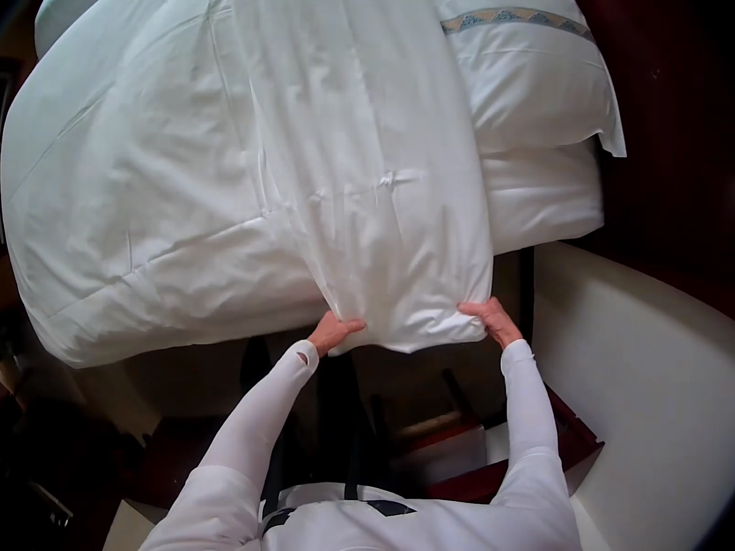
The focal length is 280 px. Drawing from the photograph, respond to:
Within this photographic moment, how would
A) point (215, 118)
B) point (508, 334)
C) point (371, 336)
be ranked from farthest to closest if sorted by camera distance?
1. point (371, 336)
2. point (508, 334)
3. point (215, 118)

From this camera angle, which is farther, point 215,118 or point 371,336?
point 371,336

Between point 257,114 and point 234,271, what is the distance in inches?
11.09

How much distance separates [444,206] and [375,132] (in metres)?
0.170

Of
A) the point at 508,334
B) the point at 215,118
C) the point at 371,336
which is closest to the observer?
the point at 215,118

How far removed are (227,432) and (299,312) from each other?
42.3cm

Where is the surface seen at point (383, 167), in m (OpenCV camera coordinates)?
(0.026, -0.174, 0.435)

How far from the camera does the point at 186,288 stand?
1.514 feet

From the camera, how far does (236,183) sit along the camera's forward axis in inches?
16.41

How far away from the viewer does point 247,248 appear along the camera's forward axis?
45.8 centimetres

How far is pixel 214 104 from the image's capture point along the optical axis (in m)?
0.362

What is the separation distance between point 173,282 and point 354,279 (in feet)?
1.150

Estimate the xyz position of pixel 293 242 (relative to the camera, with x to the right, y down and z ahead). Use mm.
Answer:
(-125, -55, 466)

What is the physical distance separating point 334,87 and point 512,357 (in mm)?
548

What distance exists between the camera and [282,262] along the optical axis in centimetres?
49.4

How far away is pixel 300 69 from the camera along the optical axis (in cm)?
36.3

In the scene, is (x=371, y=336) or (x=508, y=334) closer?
(x=508, y=334)

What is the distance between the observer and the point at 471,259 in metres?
0.502

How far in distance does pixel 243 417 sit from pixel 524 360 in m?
0.441

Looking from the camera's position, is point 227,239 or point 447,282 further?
point 447,282

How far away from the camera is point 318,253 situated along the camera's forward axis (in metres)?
0.477

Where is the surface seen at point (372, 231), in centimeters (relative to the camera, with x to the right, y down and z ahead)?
(0.8, -7.3, 46.7)

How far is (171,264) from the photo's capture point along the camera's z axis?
0.428m
